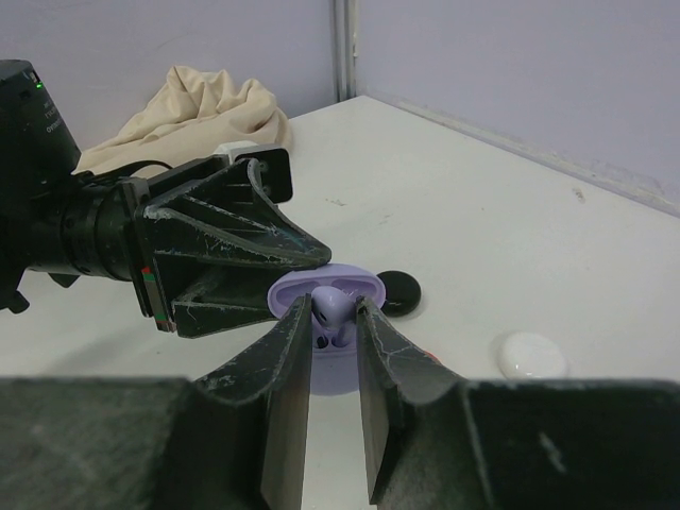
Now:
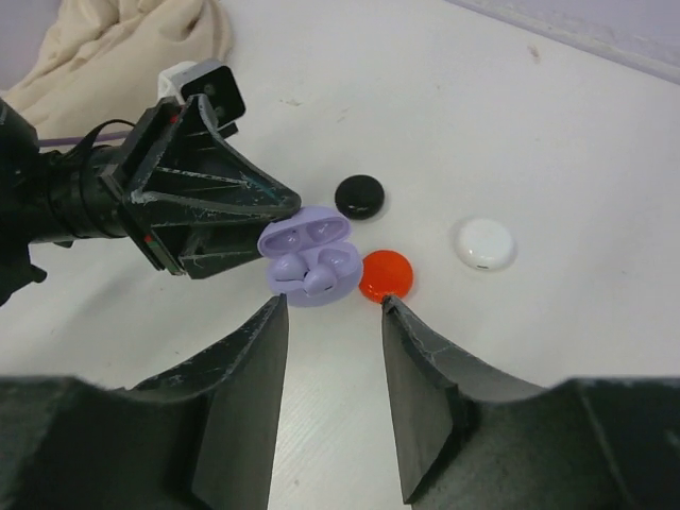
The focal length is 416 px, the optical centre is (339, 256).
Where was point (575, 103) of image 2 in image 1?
[625, 240]
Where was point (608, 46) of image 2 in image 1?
[654, 196]
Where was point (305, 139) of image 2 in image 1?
[345, 234]
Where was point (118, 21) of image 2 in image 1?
[196, 117]
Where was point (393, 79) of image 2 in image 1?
[439, 196]
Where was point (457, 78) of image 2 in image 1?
[502, 204]
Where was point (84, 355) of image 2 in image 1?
hidden
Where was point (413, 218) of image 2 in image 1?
[451, 323]
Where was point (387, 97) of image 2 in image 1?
[431, 210]
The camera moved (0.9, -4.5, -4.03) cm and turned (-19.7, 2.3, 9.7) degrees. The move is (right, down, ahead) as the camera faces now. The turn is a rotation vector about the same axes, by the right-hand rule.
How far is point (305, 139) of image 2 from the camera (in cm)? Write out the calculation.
Match in image 1: (345, 234)
Lens distortion: small
With the camera's turn undone = (345, 234) rotated by (19.7, -2.3, -9.7) degrees = (311, 83)
Disparity in y = 83 - 139 = -56 px
Pixels from centre = 83 - 256 = -173 px
Depth = (focal length · move down - pixels from centre · move ahead) / disparity = (416 · (-4.5) - (-173) · (-4.03)) / (-56) = (-1872 - 697.19) / (-56) = -2569.19 / (-56) = 45.9 cm
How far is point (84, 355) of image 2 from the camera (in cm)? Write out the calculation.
Match in image 1: hidden, so can't triangulate
Depth by eye ≈ 36.8 cm
